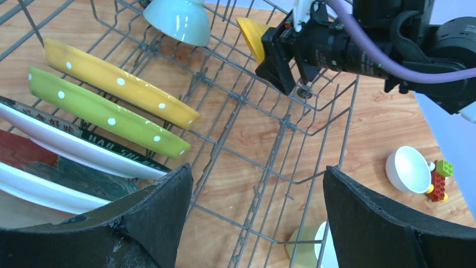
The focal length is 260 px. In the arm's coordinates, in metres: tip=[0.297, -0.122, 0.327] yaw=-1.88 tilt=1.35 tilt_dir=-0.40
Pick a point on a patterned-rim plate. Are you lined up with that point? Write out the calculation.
Patterned-rim plate: at (72, 146)
Spot straight below the gripper: (188, 229)
Error right in the image ≈ -0.127 m
Error up in the image ≈ 0.040 m
Image right, in the arm's axes = (cos(yaw), sin(yaw)) = (cos(-1.88), sin(-1.88)) = (-0.304, -0.953)
Image up, in the arm's axes = (-sin(yaw), cos(yaw)) = (0.953, -0.304)
Move = error right × image right + error up × image up = -0.127 × (-0.304, -0.953) + 0.040 × (0.953, -0.304) = (0.077, 0.109) m
New position = tip + move = (0.297, -0.122) + (0.077, 0.109) = (0.374, -0.013) m
Length of the move = √(0.077² + 0.109²) = 0.133 m
Lined up (within 0.02 m)? 0.133 ≥ 0.02, so no
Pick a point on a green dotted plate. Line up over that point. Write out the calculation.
Green dotted plate: at (108, 113)
Spot straight below the gripper: (188, 229)
Error right in the image ≈ -0.107 m
Error up in the image ≈ 0.076 m
Image right, in the arm's axes = (cos(yaw), sin(yaw)) = (cos(-1.88), sin(-1.88)) = (-0.304, -0.953)
Image up, in the arm's axes = (-sin(yaw), cos(yaw)) = (0.953, -0.304)
Move = error right × image right + error up × image up = -0.107 × (-0.304, -0.953) + 0.076 × (0.953, -0.304) = (0.105, 0.079) m
New position = tip + move = (0.297, -0.122) + (0.105, 0.079) = (0.402, -0.043) m
Length of the move = √(0.105² + 0.079²) = 0.131 m
Lined up to begin with (within 0.02 m)? 0.131 ≥ 0.02, so no
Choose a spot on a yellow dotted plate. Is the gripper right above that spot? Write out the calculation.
Yellow dotted plate: at (120, 83)
Spot straight below the gripper: (188, 229)
Error right in the image ≈ -0.104 m
Error up in the image ≈ 0.109 m
Image right, in the arm's axes = (cos(yaw), sin(yaw)) = (cos(-1.88), sin(-1.88)) = (-0.304, -0.953)
Image up, in the arm's axes = (-sin(yaw), cos(yaw)) = (0.953, -0.304)
Move = error right × image right + error up × image up = -0.104 × (-0.304, -0.953) + 0.109 × (0.953, -0.304) = (0.135, 0.066) m
New position = tip + move = (0.297, -0.122) + (0.135, 0.066) = (0.432, -0.056) m
Length of the move = √(0.135² + 0.066²) = 0.150 m
Lined up (within 0.02 m)? 0.150 ≥ 0.02, so no
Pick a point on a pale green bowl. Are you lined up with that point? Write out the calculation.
Pale green bowl: at (178, 17)
Spot straight below the gripper: (188, 229)
Error right in the image ≈ -0.070 m
Error up in the image ≈ 0.315 m
Image right, in the arm's axes = (cos(yaw), sin(yaw)) = (cos(-1.88), sin(-1.88)) = (-0.304, -0.953)
Image up, in the arm's axes = (-sin(yaw), cos(yaw)) = (0.953, -0.304)
Move = error right × image right + error up × image up = -0.070 × (-0.304, -0.953) + 0.315 × (0.953, -0.304) = (0.321, -0.029) m
New position = tip + move = (0.297, -0.122) + (0.321, -0.029) = (0.618, -0.151) m
Length of the move = √(0.321² + (-0.029)²) = 0.322 m
Lined up (within 0.02 m)? 0.322 ≥ 0.02, so no
